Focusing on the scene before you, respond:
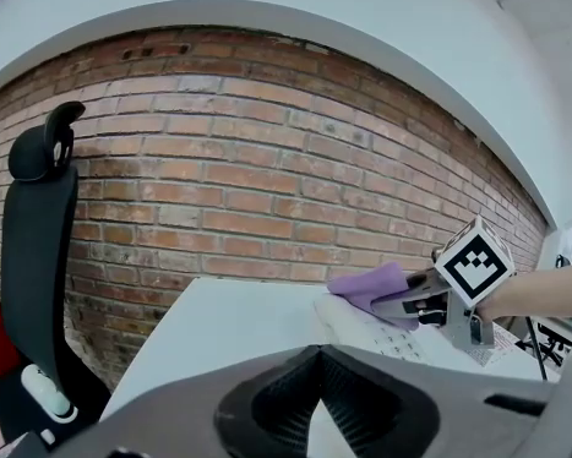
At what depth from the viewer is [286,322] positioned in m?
0.336

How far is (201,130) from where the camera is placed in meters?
0.445

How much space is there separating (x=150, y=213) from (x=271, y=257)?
13.67 inches

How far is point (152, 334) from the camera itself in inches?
9.61

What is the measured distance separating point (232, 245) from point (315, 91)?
0.478 m

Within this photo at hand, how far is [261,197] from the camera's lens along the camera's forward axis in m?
0.483

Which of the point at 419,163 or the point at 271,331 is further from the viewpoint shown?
the point at 419,163

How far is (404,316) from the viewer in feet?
0.651

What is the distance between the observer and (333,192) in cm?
50.5

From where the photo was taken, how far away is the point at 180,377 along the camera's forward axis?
180 mm

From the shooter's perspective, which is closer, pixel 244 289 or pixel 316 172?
pixel 244 289

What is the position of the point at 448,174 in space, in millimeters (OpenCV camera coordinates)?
(610, -235, 546)

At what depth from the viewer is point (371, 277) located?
250 mm

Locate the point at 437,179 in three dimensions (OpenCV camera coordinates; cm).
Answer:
(54.4, -20.3, 54.3)

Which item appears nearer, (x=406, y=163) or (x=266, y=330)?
(x=266, y=330)

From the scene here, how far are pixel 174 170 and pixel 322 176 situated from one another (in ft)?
1.262

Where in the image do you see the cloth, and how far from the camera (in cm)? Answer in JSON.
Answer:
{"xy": [365, 287], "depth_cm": 25.3}

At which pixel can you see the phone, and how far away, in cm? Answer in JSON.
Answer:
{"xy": [396, 337], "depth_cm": 22.3}

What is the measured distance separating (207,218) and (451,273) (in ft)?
1.652
